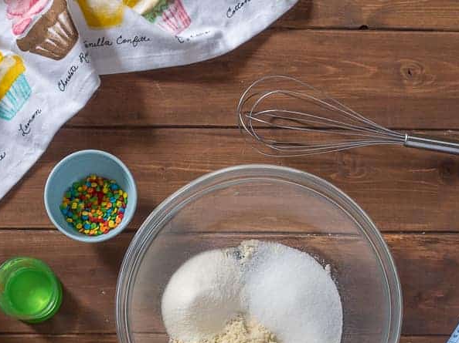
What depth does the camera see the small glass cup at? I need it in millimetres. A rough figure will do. The small glass cup sits about 741 mm away.
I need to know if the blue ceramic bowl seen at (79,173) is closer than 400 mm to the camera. No
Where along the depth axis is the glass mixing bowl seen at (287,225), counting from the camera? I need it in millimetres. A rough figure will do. 746 mm.
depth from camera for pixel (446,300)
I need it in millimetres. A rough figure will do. Its depth is about 746 mm.
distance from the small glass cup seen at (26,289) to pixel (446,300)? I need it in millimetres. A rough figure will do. Around 344 mm, point to point.
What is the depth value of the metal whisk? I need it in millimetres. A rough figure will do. About 749 mm.
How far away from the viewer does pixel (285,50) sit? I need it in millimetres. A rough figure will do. Around 753 mm.
